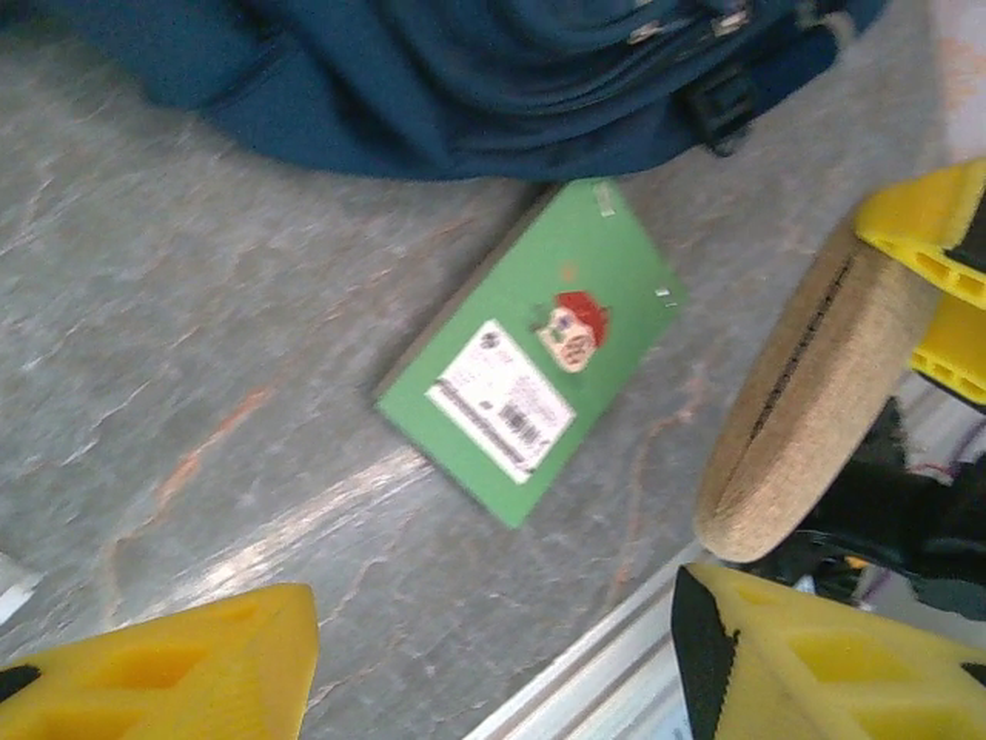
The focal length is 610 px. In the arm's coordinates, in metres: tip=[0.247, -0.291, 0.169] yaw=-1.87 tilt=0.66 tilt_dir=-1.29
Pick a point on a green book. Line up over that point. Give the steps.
Green book: at (530, 393)
Going straight down, the gripper lands at: (267, 431)
Error right in the image ≈ 0.108 m
Error up in the image ≈ 0.007 m
Image right, in the arm's axes = (cos(yaw), sin(yaw)) = (cos(-1.87), sin(-1.87)) = (-0.295, -0.956)
Image up, in the arm's axes = (-sin(yaw), cos(yaw)) = (0.956, -0.295)
Move = error right × image right + error up × image up = 0.108 × (-0.295, -0.956) + 0.007 × (0.956, -0.295) = (-0.025, -0.105) m
Target = tip + move = (0.247, -0.291) + (-0.025, -0.105) = (0.222, -0.396) m
Distance to move = √((-0.025)² + (-0.105)²) = 0.108 m
Lined up already (within 0.02 m)? 0.108 ≥ 0.02, so no
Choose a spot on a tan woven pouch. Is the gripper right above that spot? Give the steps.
Tan woven pouch: at (811, 403)
Going straight down, the gripper lands at: (267, 431)
Error right in the image ≈ 0.156 m
Error up in the image ≈ 0.009 m
Image right, in the arm's axes = (cos(yaw), sin(yaw)) = (cos(-1.87), sin(-1.87)) = (-0.295, -0.956)
Image up, in the arm's axes = (-sin(yaw), cos(yaw)) = (0.956, -0.295)
Move = error right × image right + error up × image up = 0.156 × (-0.295, -0.956) + 0.009 × (0.956, -0.295) = (-0.037, -0.152) m
Target = tip + move = (0.247, -0.291) + (-0.037, -0.152) = (0.210, -0.443) m
Distance to move = √((-0.037)² + (-0.152)²) = 0.156 m
Lined up (within 0.02 m)? 0.156 ≥ 0.02, so no
